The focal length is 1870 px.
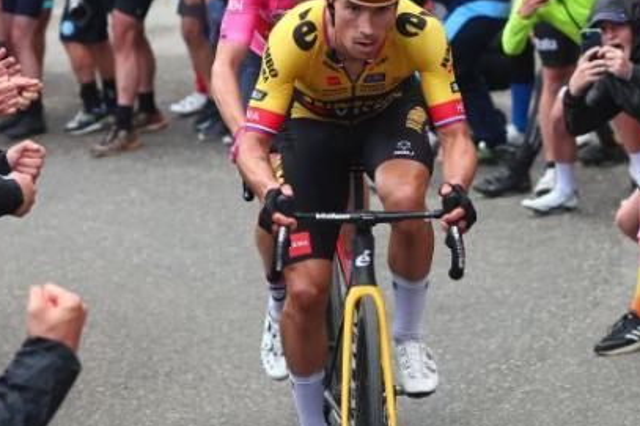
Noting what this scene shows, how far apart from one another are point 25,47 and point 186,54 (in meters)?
2.65

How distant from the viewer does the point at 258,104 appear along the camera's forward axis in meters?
6.30

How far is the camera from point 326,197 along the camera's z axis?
656 centimetres

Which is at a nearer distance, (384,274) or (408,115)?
(408,115)

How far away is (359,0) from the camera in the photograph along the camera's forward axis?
598 centimetres

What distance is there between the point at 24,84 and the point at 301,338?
1410mm

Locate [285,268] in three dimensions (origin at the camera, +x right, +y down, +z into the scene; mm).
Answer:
(-115, 183, 6208)

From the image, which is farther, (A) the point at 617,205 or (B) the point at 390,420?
(A) the point at 617,205

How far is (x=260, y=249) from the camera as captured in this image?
753cm

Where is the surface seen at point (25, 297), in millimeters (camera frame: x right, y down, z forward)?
(-1505, 436, 9605)

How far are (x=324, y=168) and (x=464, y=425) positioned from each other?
1.32 metres

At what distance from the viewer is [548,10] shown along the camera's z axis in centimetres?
1029

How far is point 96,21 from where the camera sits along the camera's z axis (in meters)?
13.4

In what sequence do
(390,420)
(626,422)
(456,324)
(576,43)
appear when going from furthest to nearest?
(576,43) > (456,324) > (626,422) > (390,420)

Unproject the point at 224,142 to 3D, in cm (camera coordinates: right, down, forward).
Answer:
(-67, -49, 1303)

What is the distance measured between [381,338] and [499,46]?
6.02 meters

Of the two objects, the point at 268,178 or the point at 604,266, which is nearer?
the point at 268,178

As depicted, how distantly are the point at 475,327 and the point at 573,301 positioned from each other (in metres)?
0.59

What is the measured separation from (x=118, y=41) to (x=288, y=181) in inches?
260

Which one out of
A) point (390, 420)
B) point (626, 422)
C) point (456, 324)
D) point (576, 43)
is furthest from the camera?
point (576, 43)

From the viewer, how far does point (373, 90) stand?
21.1ft

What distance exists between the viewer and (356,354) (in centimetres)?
584

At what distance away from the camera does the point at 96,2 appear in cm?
1336
